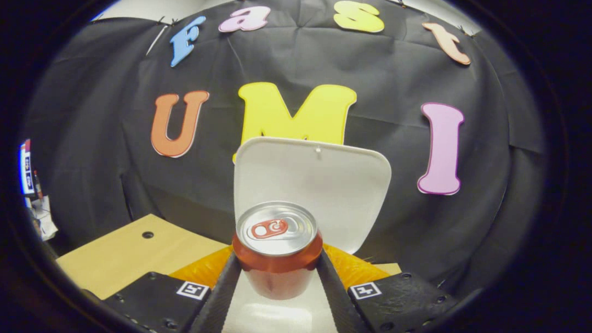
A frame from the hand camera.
depth at the point at column 137, row 128: 564 mm
distance from the point at column 144, row 197 to the point at column 172, row 100: 552 mm
the point at column 172, row 100 range from camera: 536 mm
farther from camera (the point at column 144, row 197 vs the point at column 368, row 71): The point at column 144, row 197
the point at column 147, row 241 distance to camera: 440 mm
nearest pick (the point at column 284, row 295, the point at column 353, row 164): The point at column 284, row 295
3D dist the point at column 284, row 295 to the point at column 353, row 164: 171 mm
